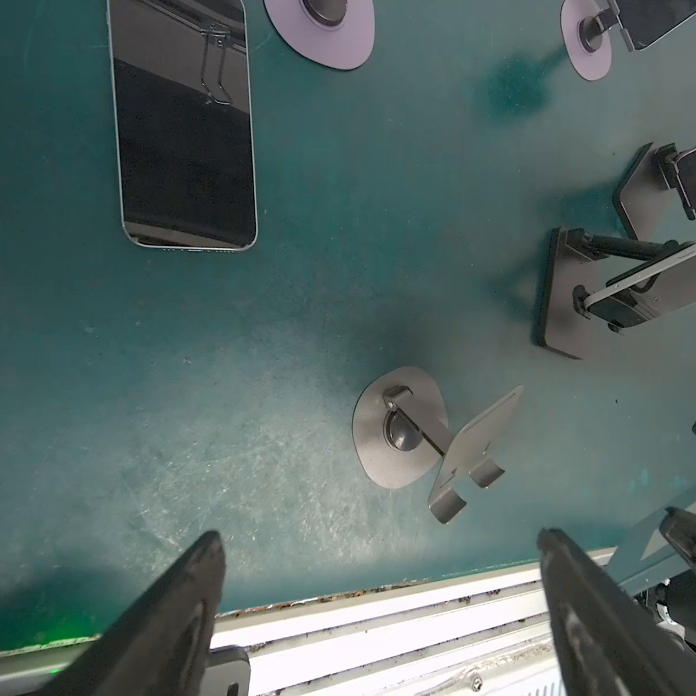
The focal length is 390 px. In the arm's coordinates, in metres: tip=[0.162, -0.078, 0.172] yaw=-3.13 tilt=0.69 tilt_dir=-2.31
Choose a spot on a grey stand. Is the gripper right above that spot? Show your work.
Grey stand: at (404, 436)
Going straight down, the gripper lands at: (240, 426)
Error right in the image ≈ 0.116 m
Error up in the image ≈ -0.017 m
Image right, in the arm's axes = (cos(yaw), sin(yaw)) = (cos(-3.13), sin(-3.13)) = (-1.000, -0.012)
Image up, in the arm's axes = (-sin(yaw), cos(yaw)) = (0.012, -1.000)
Move = error right * image right + error up * image up = 0.116 * (-1.000, -0.012) + (-0.017) * (0.012, -1.000) = (-0.116, 0.016) m
Goal = tip + move = (0.162, -0.078) + (-0.116, 0.016) = (0.046, -0.062) m
Length of the move = sqrt((-0.116)^2 + 0.016^2) = 0.117 m
Lined up (within 0.02 m)? 0.117 >= 0.02, so no
